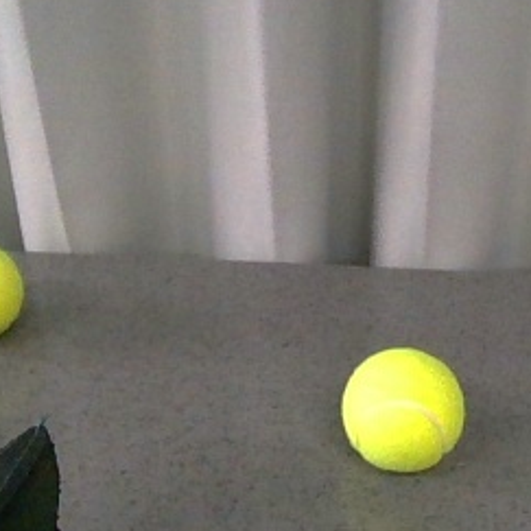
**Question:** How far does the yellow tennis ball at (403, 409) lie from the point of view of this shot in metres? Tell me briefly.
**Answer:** Measured from the camera, the yellow tennis ball at (403, 409) is 0.460 m away.

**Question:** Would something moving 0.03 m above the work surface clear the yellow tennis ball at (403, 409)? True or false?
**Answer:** false

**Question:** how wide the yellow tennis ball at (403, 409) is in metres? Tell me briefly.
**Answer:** The width across the yellow tennis ball at (403, 409) works out to 0.067 m.

